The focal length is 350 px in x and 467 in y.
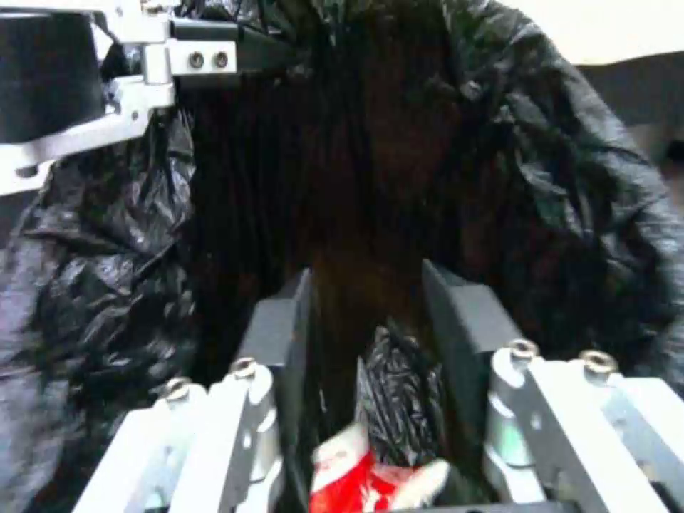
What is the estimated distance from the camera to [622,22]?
1.933 feet

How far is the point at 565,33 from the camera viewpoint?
0.564m

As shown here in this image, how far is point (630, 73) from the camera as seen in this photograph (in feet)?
2.226

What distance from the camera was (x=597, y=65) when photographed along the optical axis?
0.634 meters

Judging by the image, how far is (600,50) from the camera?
0.605 meters

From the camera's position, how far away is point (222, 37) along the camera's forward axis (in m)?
0.167

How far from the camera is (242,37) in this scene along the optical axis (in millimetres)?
174
